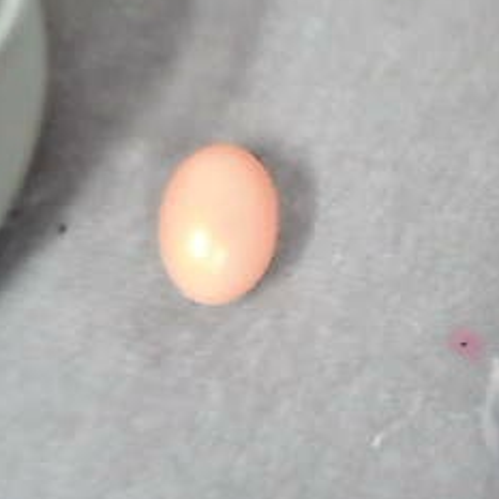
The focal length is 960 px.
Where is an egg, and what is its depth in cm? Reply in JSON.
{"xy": [221, 225], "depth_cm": 32.8}
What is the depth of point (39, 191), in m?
0.390
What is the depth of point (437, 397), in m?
0.326
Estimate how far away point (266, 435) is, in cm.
33.5
